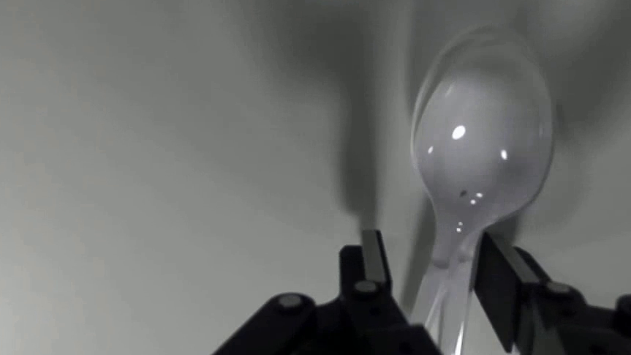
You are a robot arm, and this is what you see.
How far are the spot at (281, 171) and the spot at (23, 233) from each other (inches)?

It's about 4.3 in.

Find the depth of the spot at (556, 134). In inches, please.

Close to 5.9 in.

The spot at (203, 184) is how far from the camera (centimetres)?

17.8 cm or so.

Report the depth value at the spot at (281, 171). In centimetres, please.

Roughly 17.1 cm from the viewpoint.

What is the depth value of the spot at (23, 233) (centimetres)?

It's about 19.9 cm away.

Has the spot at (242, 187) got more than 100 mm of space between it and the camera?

Yes

